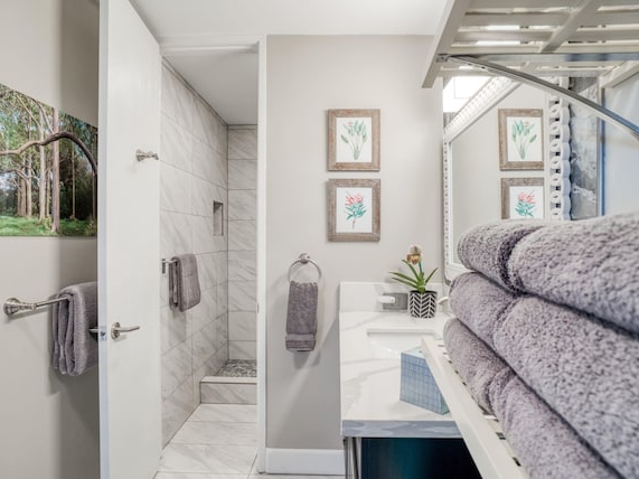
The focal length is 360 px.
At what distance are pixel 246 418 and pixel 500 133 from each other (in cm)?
236

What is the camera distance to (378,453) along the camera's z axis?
83 cm

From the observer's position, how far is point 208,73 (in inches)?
89.4

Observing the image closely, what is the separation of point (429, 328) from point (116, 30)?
1.76 m

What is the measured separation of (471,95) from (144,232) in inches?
61.9

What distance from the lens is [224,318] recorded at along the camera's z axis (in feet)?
10.7

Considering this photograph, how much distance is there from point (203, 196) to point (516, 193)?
2.22 m

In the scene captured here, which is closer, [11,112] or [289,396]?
[11,112]

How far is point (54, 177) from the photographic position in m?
1.33

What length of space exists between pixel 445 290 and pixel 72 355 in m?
1.68

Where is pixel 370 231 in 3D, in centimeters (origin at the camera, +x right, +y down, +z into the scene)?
(27, -5, 192)

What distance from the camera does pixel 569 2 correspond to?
1.65ft

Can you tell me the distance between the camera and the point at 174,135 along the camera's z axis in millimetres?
2207

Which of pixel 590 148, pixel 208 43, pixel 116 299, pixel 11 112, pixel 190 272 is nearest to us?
pixel 590 148

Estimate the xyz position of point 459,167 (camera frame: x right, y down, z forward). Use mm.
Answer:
(643, -333, 1674)

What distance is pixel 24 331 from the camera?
46.7 inches

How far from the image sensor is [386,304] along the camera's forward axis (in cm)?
188

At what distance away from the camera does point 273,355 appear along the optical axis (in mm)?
1941

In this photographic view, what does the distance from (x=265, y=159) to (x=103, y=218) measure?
88cm

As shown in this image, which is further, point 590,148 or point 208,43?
point 208,43

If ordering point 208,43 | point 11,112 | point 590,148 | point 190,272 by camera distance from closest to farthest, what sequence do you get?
point 590,148, point 11,112, point 208,43, point 190,272

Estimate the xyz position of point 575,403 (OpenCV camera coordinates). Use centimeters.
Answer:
(16, 10, 22)

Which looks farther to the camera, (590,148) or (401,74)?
(401,74)
